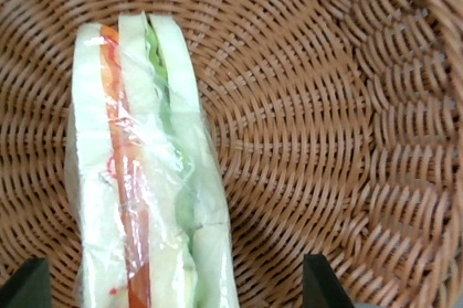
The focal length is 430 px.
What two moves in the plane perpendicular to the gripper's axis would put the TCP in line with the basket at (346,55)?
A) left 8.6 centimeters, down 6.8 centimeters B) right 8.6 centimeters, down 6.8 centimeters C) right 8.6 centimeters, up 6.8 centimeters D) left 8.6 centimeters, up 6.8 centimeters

C

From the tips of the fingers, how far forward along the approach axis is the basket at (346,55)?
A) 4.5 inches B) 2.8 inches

B

